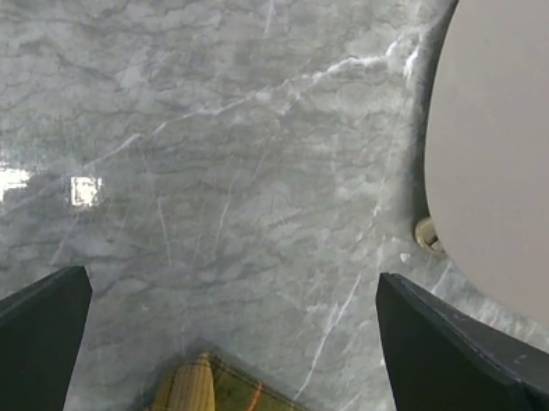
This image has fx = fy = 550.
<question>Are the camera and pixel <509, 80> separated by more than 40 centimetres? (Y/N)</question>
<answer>N</answer>
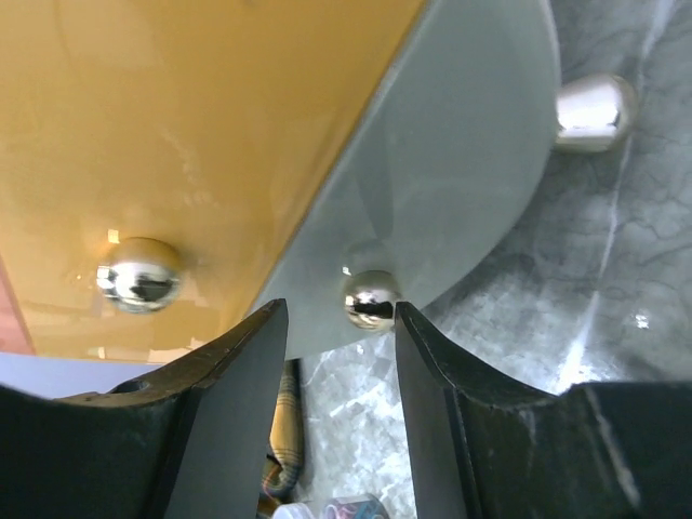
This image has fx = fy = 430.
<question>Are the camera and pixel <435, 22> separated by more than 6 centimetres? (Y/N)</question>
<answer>Y</answer>
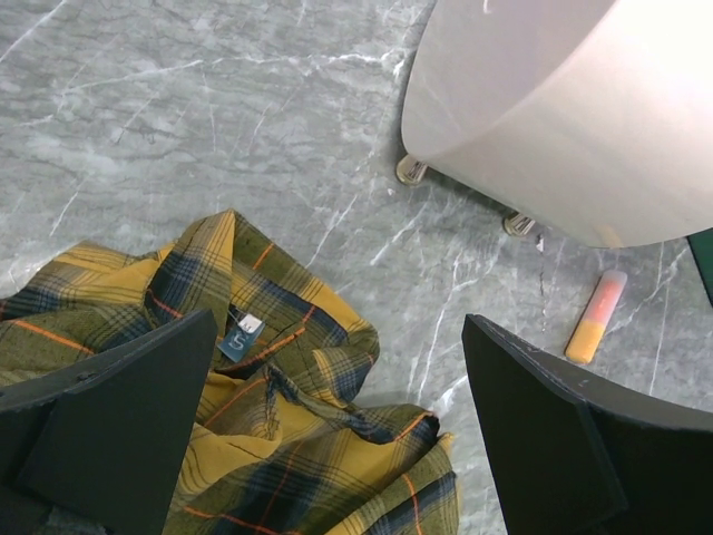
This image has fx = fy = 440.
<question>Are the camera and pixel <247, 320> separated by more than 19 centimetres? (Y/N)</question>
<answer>Y</answer>
